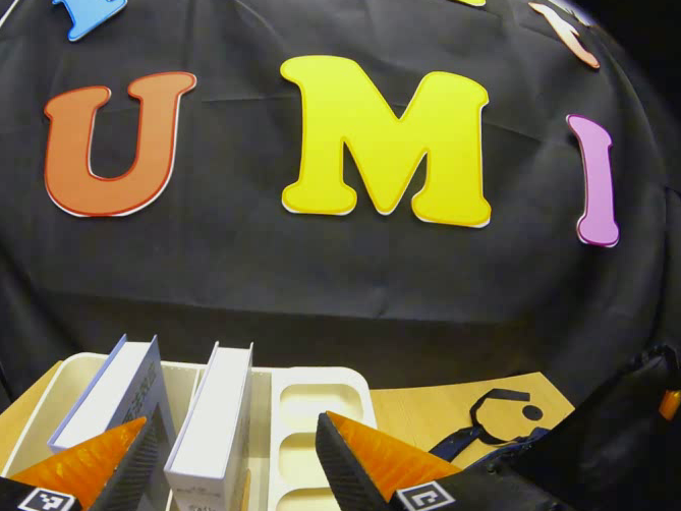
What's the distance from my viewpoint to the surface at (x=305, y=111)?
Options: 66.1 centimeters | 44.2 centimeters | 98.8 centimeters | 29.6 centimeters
44.2 centimeters
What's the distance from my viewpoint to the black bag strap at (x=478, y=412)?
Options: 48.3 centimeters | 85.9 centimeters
48.3 centimeters
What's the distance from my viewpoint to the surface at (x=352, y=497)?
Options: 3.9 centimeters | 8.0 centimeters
8.0 centimeters
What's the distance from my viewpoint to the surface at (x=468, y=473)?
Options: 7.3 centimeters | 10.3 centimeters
7.3 centimeters
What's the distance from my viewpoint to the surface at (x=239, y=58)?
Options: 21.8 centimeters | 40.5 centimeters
40.5 centimeters
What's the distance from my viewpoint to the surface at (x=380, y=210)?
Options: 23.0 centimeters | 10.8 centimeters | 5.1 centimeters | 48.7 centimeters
48.7 centimeters
